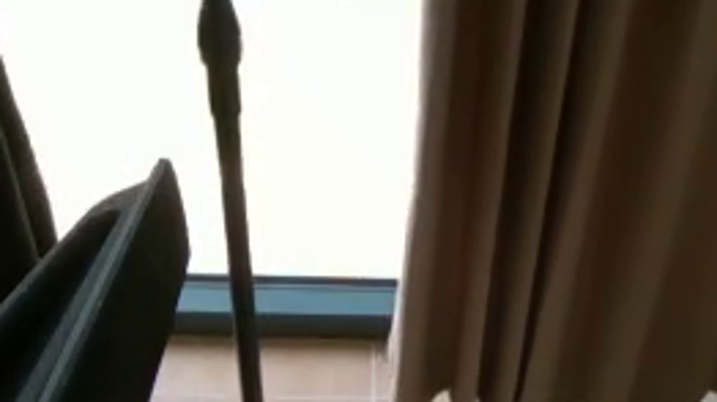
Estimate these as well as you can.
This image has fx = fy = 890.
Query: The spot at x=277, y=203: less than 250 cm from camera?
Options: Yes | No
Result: Yes
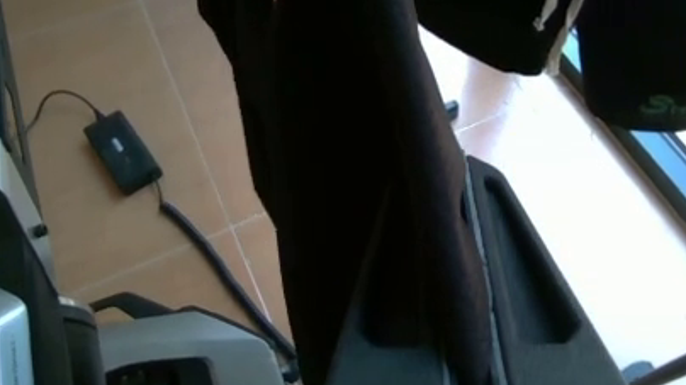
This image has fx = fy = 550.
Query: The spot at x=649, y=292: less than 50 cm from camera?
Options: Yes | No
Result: No
